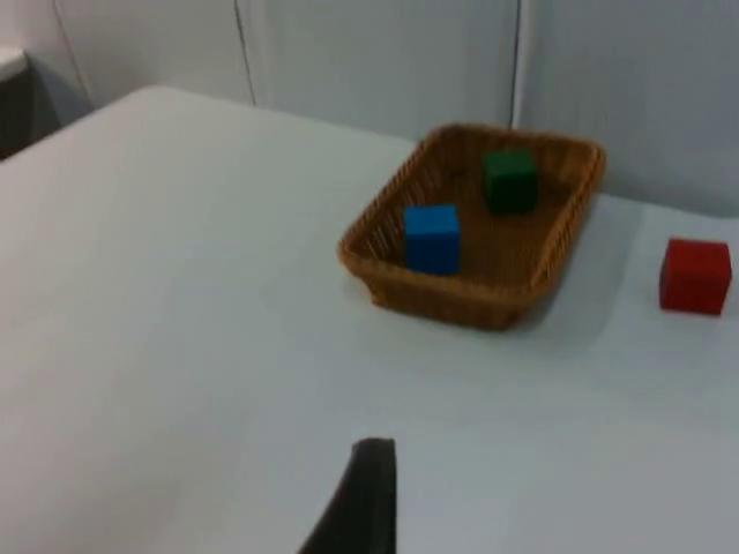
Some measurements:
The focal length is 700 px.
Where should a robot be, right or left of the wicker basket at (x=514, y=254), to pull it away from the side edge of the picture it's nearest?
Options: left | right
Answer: left
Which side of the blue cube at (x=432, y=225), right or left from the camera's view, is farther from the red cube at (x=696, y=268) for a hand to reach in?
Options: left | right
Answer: left
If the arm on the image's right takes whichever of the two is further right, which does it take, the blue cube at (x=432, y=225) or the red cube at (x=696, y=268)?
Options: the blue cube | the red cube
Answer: the red cube
